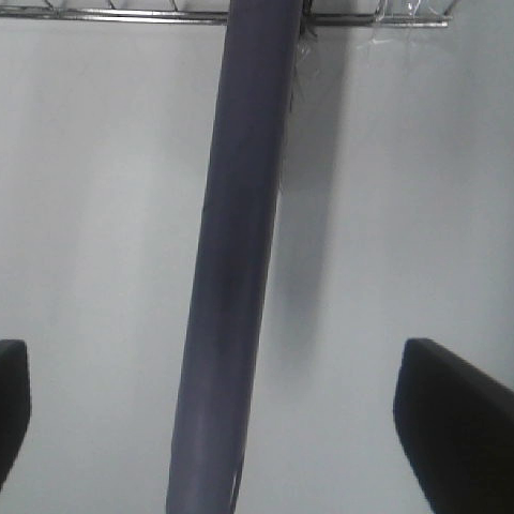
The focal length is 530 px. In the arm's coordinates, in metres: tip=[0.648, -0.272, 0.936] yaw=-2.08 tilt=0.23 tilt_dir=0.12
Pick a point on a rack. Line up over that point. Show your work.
Rack: pixel (404, 15)
Spot straight below the gripper: (238, 286)
Offset right in the picture ≈ 0.079 m
Offset up in the picture ≈ 0.121 m
Picture right, in the arm's axes = (cos(yaw), sin(yaw)) = (cos(-2.08), sin(-2.08)) = (-0.487, -0.873)
Picture up, in the arm's axes = (-sin(yaw), cos(yaw)) = (0.873, -0.487)
Move = offset right × picture right + offset up × picture up = 0.079 × (-0.487, -0.873) + 0.121 × (0.873, -0.487) = (0.067, -0.128) m
Target = tip + move = (0.648, -0.272) + (0.067, -0.128) = (0.715, -0.400) m
Distance to move = √(0.067² + (-0.128)²) = 0.144 m
Lined up before moving (within 0.02 m)? 0.144 ≥ 0.02, so no
